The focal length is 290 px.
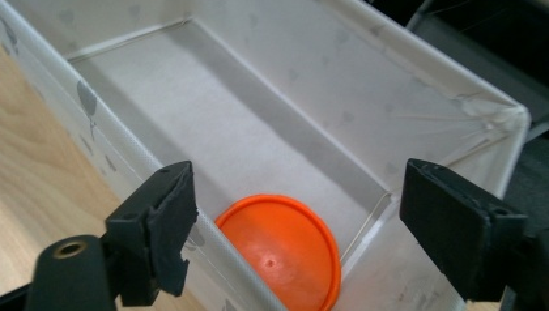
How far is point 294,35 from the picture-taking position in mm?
379

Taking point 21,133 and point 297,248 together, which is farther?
point 21,133

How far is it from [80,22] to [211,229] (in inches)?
15.61

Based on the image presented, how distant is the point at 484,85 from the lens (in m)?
0.261

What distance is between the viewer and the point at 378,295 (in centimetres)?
22.9

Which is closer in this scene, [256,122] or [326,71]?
[326,71]

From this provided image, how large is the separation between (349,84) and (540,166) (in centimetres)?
187.9

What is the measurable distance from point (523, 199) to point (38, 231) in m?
1.911

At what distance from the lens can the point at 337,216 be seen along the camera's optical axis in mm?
364

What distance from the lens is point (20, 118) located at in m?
0.337

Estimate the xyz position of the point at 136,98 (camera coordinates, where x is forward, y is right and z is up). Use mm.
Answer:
(387, -188, 78)

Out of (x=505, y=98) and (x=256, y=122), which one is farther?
(x=256, y=122)

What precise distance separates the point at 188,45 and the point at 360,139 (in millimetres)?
310

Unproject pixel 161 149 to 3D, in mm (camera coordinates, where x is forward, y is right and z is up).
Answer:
(356, -142, 7)

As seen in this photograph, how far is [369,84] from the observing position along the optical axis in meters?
0.344

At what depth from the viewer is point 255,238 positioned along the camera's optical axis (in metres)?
0.295

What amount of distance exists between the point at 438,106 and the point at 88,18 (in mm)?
451

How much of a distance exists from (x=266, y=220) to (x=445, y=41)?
1.485 meters

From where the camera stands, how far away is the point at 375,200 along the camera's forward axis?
0.389 meters

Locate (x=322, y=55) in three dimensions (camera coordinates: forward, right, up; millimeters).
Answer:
(367, 62, 129)

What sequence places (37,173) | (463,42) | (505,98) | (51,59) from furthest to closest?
(463,42) → (37,173) → (505,98) → (51,59)

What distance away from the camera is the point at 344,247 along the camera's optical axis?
1.130ft

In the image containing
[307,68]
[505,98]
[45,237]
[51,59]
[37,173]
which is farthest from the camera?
[307,68]
